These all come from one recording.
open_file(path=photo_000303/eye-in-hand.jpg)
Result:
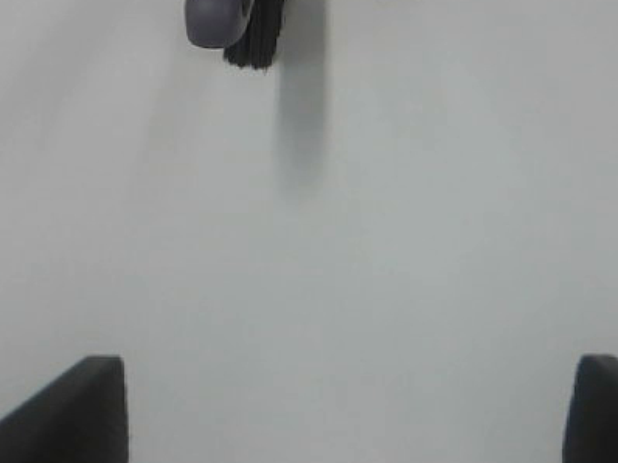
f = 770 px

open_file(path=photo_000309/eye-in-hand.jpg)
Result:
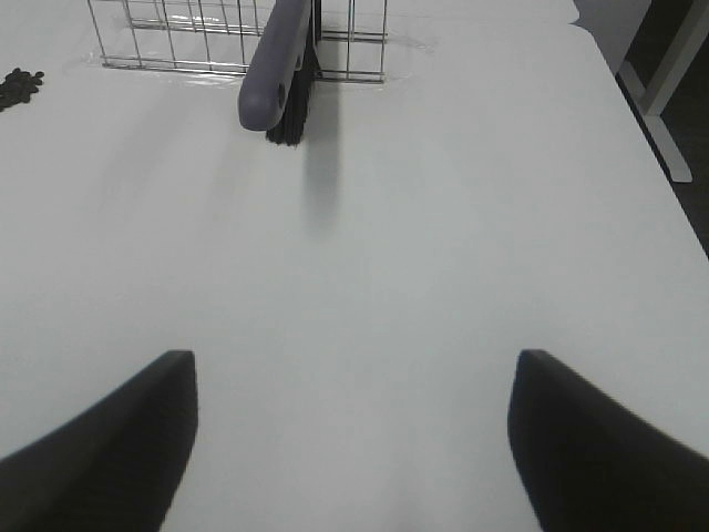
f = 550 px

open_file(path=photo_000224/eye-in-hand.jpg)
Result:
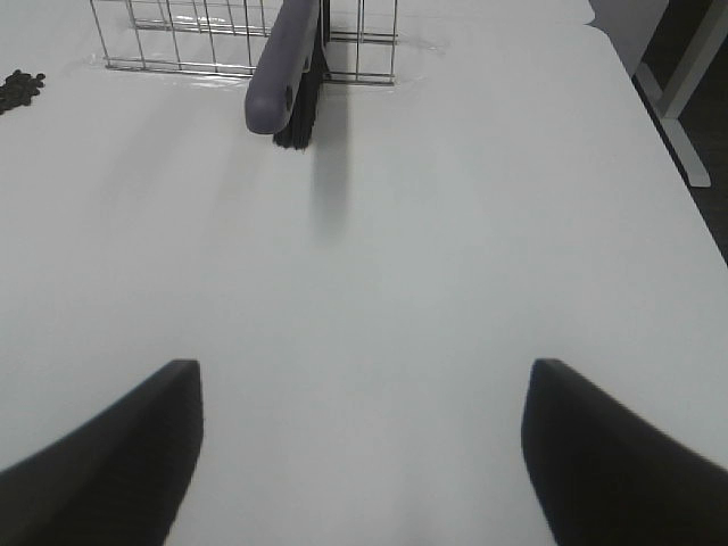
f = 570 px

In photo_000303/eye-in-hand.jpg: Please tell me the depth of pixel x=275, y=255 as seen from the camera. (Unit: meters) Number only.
0.427
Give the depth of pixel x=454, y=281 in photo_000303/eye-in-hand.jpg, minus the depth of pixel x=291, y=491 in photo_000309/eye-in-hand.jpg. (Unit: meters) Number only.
0.091
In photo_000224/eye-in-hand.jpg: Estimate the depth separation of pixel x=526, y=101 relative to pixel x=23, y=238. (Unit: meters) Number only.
0.140
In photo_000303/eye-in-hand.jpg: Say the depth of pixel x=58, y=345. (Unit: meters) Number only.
0.393
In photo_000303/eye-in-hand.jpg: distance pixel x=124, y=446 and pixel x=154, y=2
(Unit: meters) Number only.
0.503
